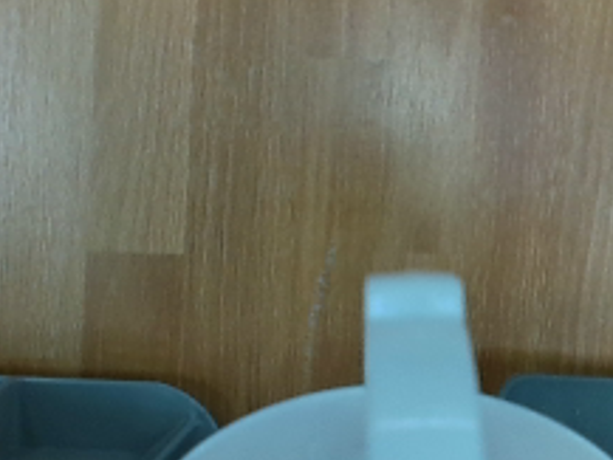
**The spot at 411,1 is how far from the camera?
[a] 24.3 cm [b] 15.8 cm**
[a]

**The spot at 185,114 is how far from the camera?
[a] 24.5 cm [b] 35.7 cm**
[a]

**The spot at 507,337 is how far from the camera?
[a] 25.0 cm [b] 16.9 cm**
[a]

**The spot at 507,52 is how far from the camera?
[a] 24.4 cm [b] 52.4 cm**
[a]

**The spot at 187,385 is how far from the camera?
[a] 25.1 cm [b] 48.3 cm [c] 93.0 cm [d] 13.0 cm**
[a]

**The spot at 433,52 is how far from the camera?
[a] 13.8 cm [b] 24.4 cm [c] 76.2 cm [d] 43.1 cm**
[b]

